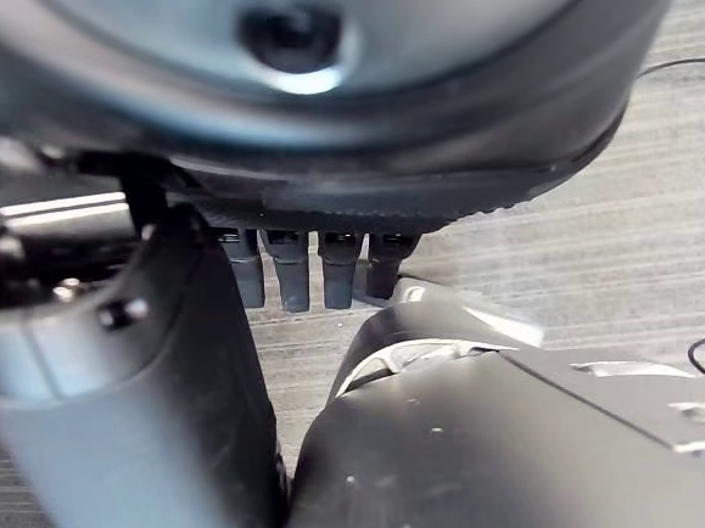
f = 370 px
the surface at 608,177 distance from the surface at 414,456 ... 0.701 meters
nearest to cam (the surface at 700,222|the surface at 624,475) ... the surface at 624,475
distance camera to the surface at 690,262 ... 0.602 meters
true distance the surface at 624,475 to the surface at 610,243 ... 0.677 meters
depth diff the surface at 610,243 - the surface at 414,456 ... 0.547 meters
the surface at 530,399 distance from lens ... 0.071 meters
